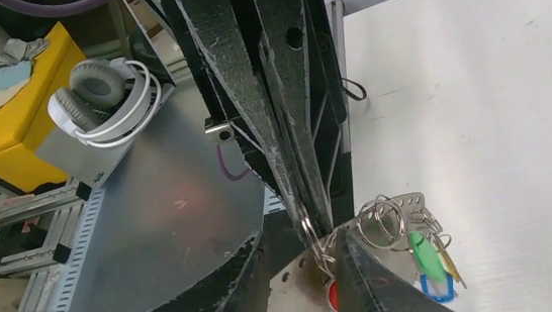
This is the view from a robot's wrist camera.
Query: What distance separates point (527,85) from the camera (mm)?
Result: 501
Query: Point (102,306) or point (541,113), which one's closer?
Result: point (541,113)
Query: Quick one: depth of point (337,106) (mm)?
Result: 234
